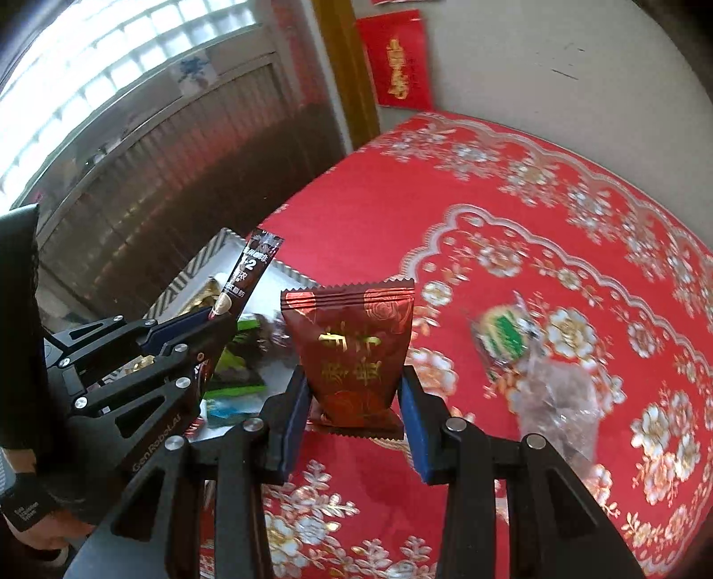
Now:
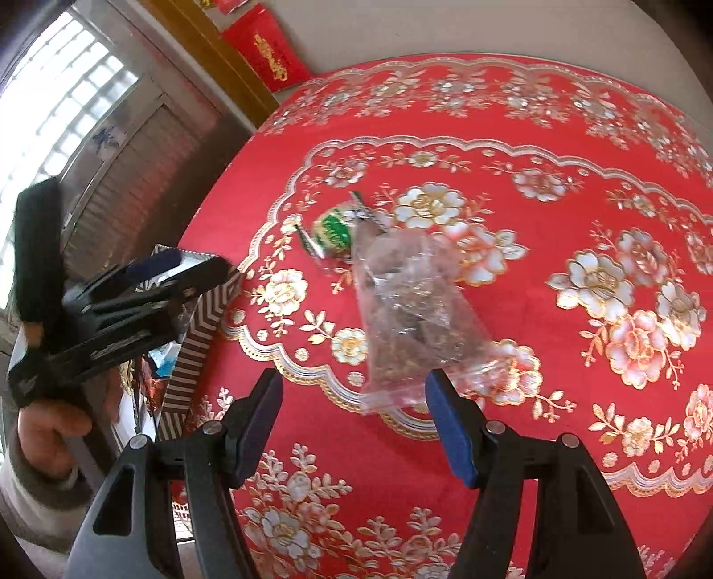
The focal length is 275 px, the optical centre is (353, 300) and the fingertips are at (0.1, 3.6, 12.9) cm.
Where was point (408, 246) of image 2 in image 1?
[579, 385]
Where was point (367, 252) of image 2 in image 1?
[550, 380]
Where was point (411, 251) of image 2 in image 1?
[582, 391]
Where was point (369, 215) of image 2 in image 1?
[537, 331]
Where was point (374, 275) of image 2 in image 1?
[558, 408]
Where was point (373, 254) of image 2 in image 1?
[554, 384]
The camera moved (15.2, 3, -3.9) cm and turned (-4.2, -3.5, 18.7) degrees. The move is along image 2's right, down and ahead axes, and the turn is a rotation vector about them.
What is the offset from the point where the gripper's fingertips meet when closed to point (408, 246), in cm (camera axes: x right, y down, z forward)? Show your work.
In image 1: (579, 385)
Lens distortion: too large to triangulate
Depth by eye ≈ 17.0 cm
Right of the camera = (x − centre x) × depth / focal length = (408 − 353) × 17.0 / 275 = 3.4 cm
Down from the camera = (y − centre y) × depth / focal length = (246 − 300) × 17.0 / 275 = -3.3 cm
From the fingertips = (right, down, depth) − fingertips = (3.4, -3.3, 17.0) − (0.1, 3.6, 12.9) = (3.3, -6.9, 4.1) cm
Between the fingers? no
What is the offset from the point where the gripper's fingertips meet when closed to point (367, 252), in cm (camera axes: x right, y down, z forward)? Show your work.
In image 1: (550, 380)
Lens distortion: too large to triangulate
Depth by eye ≈ 19.0 cm
Right of the camera = (x − centre x) × depth / focal length = (367 − 353) × 19.0 / 275 = 1.0 cm
Down from the camera = (y − centre y) × depth / focal length = (252 − 300) × 19.0 / 275 = -3.3 cm
From the fingertips = (right, down, depth) − fingertips = (1.0, -3.3, 19.0) − (0.1, 3.6, 12.9) = (0.9, -6.9, 6.1) cm
Between the fingers? no
